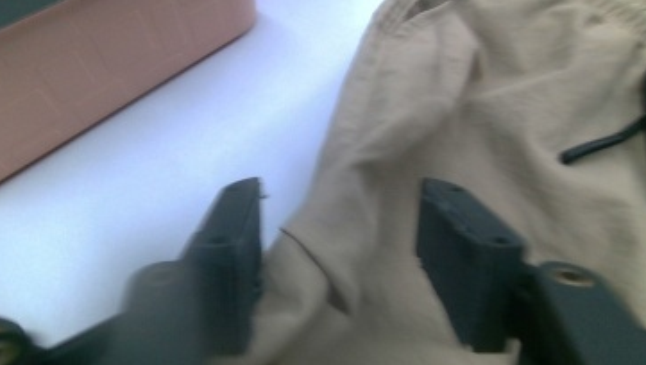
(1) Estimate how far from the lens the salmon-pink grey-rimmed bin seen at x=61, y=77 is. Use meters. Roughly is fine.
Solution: Depth: 0.20 meters.
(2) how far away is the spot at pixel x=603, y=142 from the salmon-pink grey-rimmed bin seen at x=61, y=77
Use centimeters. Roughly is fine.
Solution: Estimated: 27 centimeters.
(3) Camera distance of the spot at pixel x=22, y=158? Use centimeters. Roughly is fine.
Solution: Estimated at 21 centimeters.
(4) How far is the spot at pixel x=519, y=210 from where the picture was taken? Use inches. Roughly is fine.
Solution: Approximately 7 inches.
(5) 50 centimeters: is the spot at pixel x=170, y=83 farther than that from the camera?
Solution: No
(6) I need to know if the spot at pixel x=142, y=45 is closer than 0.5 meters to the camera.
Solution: Yes
